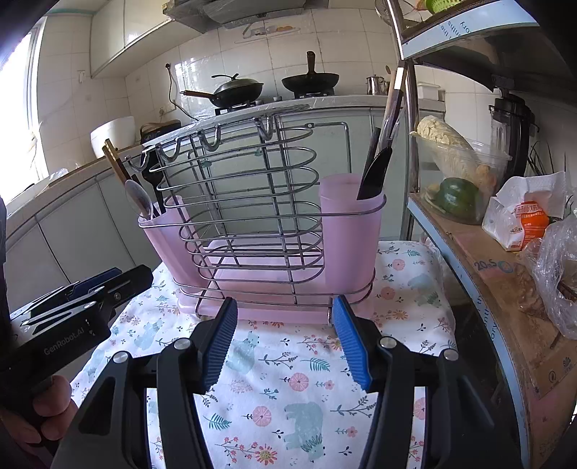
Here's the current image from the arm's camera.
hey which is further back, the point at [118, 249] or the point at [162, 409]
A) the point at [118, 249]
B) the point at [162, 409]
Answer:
A
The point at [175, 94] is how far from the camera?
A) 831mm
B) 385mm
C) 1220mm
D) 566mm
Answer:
C
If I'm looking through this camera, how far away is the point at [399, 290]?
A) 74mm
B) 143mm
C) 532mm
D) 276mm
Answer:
D
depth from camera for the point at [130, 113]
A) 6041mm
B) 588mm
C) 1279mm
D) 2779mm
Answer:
C
